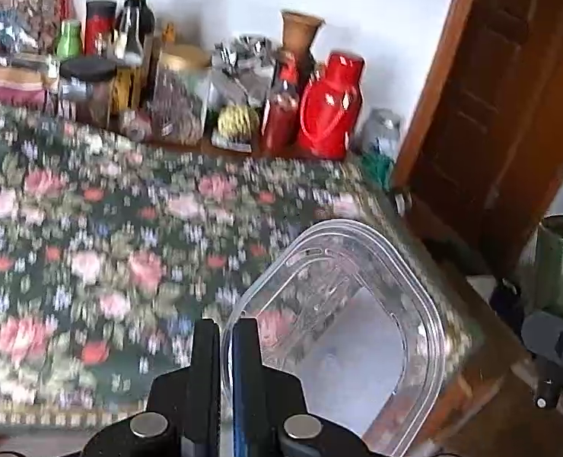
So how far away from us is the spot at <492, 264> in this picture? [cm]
approximately 200.6 centimeters
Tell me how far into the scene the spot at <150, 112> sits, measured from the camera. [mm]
approximately 757 millimeters
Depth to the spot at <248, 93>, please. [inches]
approximately 37.2 inches
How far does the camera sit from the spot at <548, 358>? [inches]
approximately 6.6 inches
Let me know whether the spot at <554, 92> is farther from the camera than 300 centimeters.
nope
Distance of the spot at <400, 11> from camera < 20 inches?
nope
